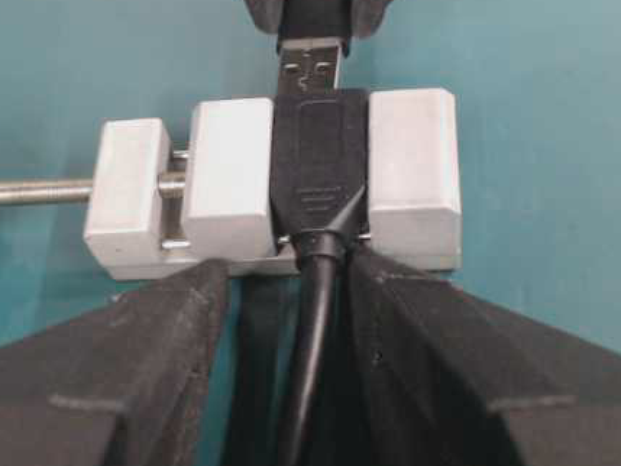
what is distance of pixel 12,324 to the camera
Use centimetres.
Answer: approximately 17.2 cm
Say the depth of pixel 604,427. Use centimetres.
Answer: approximately 7.7 cm
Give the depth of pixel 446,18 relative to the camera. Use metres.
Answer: approximately 0.193 m
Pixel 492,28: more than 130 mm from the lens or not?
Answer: yes
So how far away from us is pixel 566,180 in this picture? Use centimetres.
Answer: approximately 17.2 cm
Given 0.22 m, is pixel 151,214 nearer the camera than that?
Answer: yes
